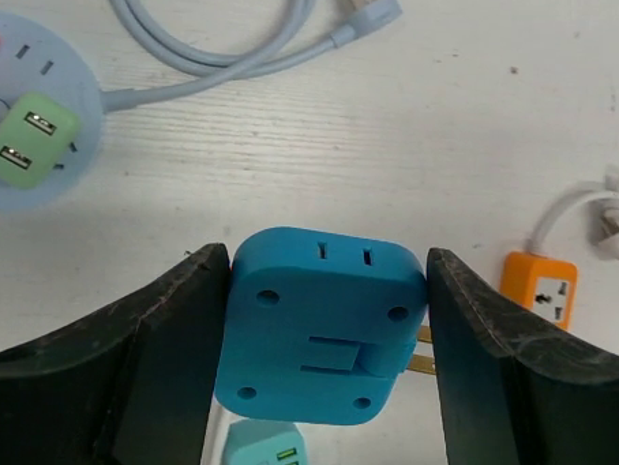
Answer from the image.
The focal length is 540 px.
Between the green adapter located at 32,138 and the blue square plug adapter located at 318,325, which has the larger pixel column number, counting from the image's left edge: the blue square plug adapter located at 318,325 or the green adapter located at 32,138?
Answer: the blue square plug adapter
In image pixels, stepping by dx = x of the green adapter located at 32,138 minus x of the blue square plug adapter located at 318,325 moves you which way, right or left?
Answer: left
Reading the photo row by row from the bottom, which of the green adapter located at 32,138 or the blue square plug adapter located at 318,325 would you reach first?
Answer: the blue square plug adapter
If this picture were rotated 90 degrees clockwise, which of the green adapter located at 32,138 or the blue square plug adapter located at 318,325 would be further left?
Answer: the blue square plug adapter
